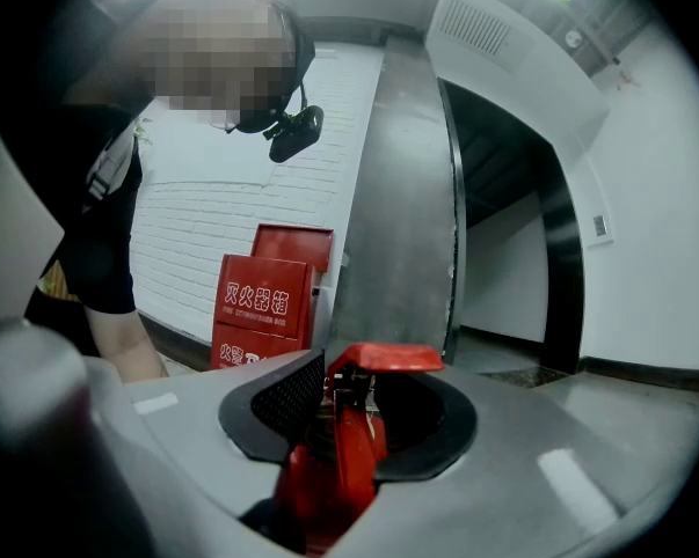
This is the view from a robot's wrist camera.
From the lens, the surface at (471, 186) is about 101.0 inches away.
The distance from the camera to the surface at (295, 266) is 21.5 inches.
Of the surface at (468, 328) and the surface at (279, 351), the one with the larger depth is the surface at (468, 328).
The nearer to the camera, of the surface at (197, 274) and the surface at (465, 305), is the surface at (197, 274).
